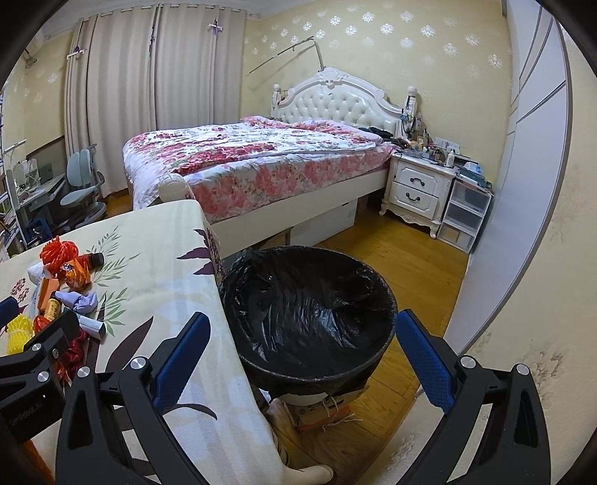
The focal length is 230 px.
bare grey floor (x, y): not in this picture
black plastic bag pixel: (309, 309)
the spot at (492, 261) distance to camera (m): 0.64
